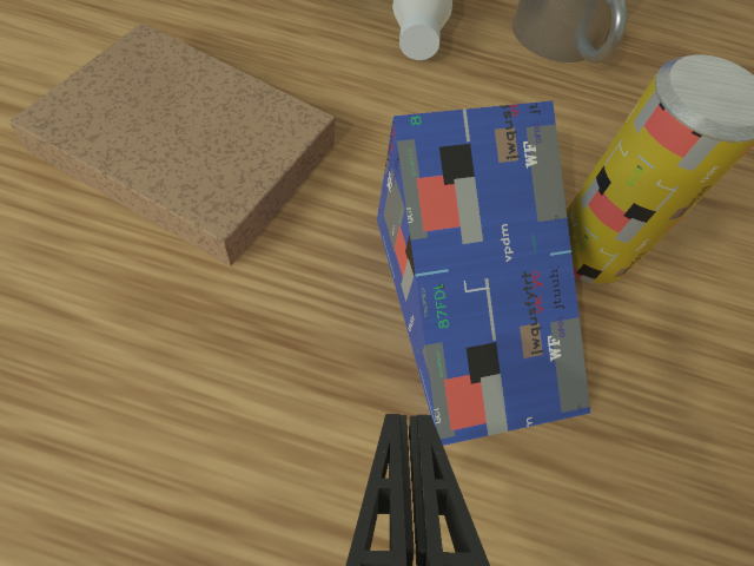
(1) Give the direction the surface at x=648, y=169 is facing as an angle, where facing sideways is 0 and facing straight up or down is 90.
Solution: 0°
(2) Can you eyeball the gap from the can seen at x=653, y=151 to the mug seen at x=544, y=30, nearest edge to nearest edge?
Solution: 5.0 inches
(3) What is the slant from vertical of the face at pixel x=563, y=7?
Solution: 0°
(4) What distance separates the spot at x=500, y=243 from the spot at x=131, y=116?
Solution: 9.4 inches
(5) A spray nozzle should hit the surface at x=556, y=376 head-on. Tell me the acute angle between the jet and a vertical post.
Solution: 31°
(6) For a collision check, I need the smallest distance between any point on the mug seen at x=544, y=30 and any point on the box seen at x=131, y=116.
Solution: 7.7 inches
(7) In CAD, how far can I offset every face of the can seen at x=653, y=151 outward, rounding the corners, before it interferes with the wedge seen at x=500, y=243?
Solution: 0.7 inches
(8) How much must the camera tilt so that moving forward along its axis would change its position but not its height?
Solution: 60°
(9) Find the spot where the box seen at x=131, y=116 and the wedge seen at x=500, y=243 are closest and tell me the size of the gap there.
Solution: 2.2 inches
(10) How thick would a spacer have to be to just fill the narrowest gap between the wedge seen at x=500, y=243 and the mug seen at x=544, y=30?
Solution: 5.5 inches
